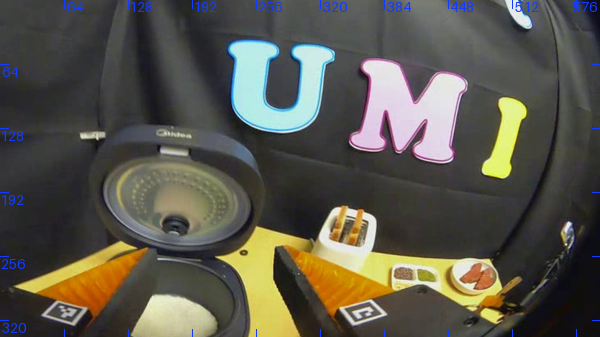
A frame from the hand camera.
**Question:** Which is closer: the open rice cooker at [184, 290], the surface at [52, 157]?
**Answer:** open rice cooker at [184, 290]

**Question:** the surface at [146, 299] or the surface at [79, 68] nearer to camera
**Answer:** surface at [146, 299]

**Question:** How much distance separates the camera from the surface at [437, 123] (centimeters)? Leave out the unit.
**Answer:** 71

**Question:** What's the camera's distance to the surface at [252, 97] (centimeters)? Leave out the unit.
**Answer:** 76

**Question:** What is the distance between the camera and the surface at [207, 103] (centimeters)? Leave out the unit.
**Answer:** 78

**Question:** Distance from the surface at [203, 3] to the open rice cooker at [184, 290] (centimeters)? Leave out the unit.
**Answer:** 95

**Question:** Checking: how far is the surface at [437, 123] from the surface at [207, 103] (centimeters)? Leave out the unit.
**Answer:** 73

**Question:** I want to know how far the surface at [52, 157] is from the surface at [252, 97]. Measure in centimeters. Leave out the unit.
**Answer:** 72

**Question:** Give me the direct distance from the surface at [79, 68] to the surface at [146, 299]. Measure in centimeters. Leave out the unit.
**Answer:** 94

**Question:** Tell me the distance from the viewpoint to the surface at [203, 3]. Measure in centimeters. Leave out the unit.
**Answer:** 69

